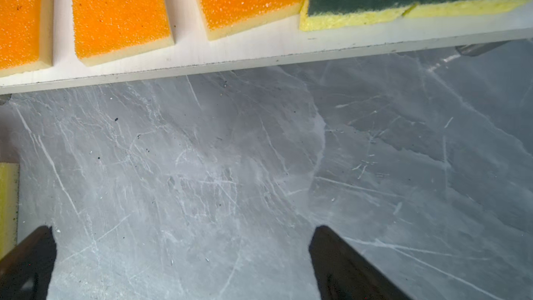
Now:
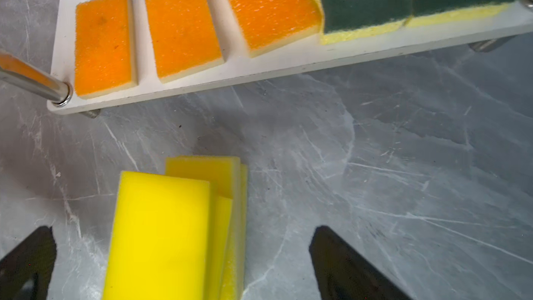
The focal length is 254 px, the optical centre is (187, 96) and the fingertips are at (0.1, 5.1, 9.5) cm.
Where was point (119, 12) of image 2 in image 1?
out of view
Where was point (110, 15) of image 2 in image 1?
out of view
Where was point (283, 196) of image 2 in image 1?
[236, 214]
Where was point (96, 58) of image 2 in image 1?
out of view
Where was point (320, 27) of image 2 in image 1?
[302, 6]
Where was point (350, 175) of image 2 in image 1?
[316, 191]
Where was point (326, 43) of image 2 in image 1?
[307, 29]
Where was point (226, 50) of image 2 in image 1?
[177, 27]
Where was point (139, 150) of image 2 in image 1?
[60, 147]
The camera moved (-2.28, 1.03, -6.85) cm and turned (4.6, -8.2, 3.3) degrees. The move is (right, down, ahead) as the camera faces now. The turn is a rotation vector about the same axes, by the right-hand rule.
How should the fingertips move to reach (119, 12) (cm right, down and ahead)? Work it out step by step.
In image 1: out of view, so can't triangulate
Estimated depth ≈ 29.8 cm
Right of the camera ≈ -7.9 cm
Down from the camera ≈ -9.2 cm
From the fingertips = (right, down, depth) - fingertips = (-7.9, -9.2, 29.8) - (0.1, 5.1, 9.5) = (-8.0, -14.3, 20.3) cm
Is that point where the fingertips would close? no
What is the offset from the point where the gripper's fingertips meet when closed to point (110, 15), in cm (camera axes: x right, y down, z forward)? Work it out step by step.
In image 1: out of view, so can't triangulate
Estimated depth ≈ 30.2 cm
Right of the camera ≈ -9.2 cm
Down from the camera ≈ -9.0 cm
From the fingertips = (right, down, depth) - fingertips = (-9.2, -9.0, 30.2) - (0.1, 5.1, 9.5) = (-9.3, -14.1, 20.7) cm
Is that point where the fingertips would close? no
